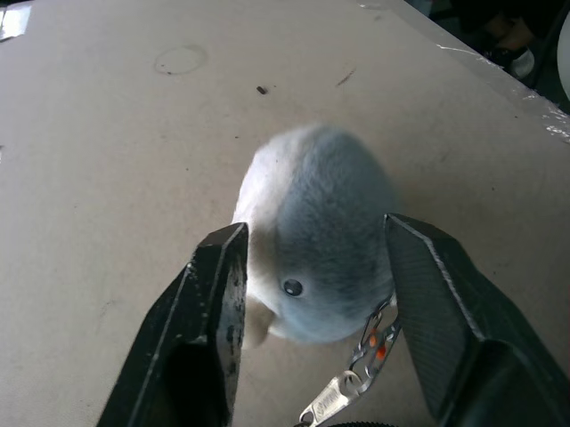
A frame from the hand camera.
1. If I'm looking through this camera, how far away is the small grey-and-white plush toy seen at <311, 239>? Say it as you would aloud.
One hundred millimetres.
2. How far does the camera sit from the point at <59, 69>? Say it as you would aloud.
Two hundred eighty-nine millimetres.
3. which is nearer, the point at <191, 28> or the point at <93, 409>
The point at <93, 409>.
4. the point at <94, 195> further from lens than the point at <77, 76>
No.
5. Next: depth of the point at <126, 292> minus depth of the point at <379, 261>. Say it as you would aloud.
Forty-eight millimetres.
6. Find the real distance, not the image one, between the point at <94, 195> and the small grey-and-white plush toy seen at <311, 239>. Say it as you would aloud.
One hundred forty-seven millimetres.
7. In the actual world, the point at <126, 292> is how far from the point at <379, 261>? Say it as you would aloud.
One hundred eleven millimetres.
